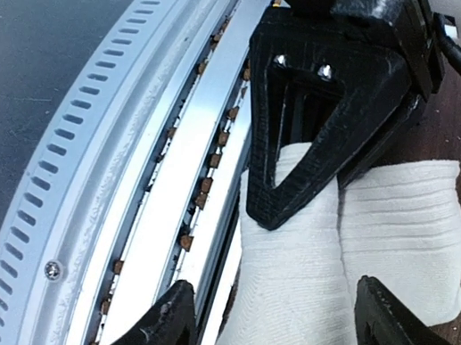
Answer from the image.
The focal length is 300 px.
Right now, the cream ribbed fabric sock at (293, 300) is 0.3 inches from the gripper tips.
